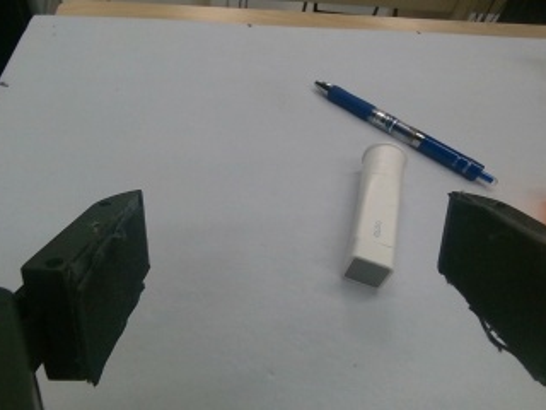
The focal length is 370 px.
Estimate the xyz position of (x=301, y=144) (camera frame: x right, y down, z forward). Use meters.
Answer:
(0.019, -0.041, 0.253)

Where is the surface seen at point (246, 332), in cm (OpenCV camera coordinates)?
(-1.1, 5.4, 15.6)

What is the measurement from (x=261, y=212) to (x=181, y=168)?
57 mm

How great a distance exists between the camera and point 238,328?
0.512 feet

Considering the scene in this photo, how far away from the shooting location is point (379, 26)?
0.492 metres

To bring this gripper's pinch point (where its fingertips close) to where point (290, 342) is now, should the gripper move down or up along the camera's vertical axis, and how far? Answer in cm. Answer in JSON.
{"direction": "down", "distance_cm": 5.6}

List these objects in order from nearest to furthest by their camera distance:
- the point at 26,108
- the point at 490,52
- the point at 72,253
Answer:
1. the point at 72,253
2. the point at 26,108
3. the point at 490,52

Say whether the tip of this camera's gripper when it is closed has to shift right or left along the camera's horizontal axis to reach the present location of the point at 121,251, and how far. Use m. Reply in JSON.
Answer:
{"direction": "left", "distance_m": 0.037}

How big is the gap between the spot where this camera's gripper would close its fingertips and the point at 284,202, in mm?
101

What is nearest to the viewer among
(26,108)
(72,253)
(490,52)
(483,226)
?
(72,253)

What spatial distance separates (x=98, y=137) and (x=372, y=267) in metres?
0.179

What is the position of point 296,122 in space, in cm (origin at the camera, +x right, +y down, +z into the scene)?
(1.6, -6.0, 27.0)

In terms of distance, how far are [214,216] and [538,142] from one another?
27.1 centimetres

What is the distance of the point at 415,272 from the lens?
0.193 metres

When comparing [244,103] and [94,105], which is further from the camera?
[244,103]

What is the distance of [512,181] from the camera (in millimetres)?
262

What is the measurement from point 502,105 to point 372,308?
26.9 centimetres

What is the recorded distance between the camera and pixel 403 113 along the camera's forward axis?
30.3 cm

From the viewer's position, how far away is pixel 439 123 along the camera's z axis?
30.0cm

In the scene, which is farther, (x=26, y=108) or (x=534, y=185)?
(x=534, y=185)

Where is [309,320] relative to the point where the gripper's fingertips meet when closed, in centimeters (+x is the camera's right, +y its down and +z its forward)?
(1.1, 4.9, 5.3)

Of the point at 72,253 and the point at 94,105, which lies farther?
the point at 94,105

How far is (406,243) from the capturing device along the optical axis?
20.6 centimetres

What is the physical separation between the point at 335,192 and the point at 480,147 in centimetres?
13.8

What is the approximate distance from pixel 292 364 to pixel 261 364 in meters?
0.012

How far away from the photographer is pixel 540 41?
1.575 feet

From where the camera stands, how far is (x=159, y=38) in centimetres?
33.1
